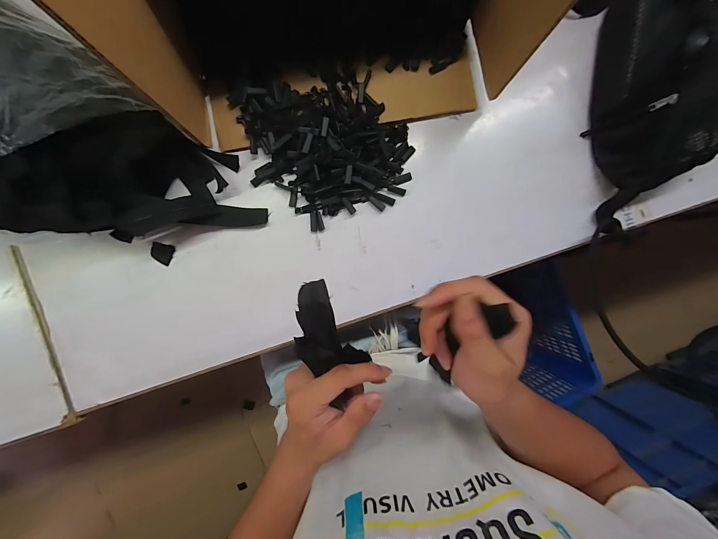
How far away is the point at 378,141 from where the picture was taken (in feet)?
1.21

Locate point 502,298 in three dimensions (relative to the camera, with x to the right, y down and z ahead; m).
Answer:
(0.096, 0.019, 0.203)

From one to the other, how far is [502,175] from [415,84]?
16.6cm

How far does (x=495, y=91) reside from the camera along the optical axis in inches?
14.44

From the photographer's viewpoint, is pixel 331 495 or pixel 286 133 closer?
pixel 331 495

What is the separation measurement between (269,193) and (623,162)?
44.3 cm

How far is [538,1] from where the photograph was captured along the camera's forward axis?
10.76 inches

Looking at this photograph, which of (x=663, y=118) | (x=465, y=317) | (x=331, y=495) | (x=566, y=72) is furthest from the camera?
(x=566, y=72)

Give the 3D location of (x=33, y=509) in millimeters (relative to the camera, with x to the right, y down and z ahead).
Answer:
(-1515, 1115, 1415)

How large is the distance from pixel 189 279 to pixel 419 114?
0.36 metres

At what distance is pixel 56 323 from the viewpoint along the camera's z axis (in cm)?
37.4

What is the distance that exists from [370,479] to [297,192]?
1.074 ft

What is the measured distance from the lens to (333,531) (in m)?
0.26

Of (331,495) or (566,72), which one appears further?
(566,72)

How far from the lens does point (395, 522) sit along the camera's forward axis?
25.4 centimetres

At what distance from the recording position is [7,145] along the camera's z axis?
216 mm

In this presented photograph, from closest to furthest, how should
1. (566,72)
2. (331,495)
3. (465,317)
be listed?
(465,317) → (331,495) → (566,72)

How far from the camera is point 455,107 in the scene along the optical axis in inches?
15.44

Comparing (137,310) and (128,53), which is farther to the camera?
(137,310)

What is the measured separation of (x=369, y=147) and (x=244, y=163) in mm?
158

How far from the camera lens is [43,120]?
23.7cm

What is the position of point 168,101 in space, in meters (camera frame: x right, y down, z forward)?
(-0.182, -0.161, 0.290)

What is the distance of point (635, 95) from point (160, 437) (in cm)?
167.0
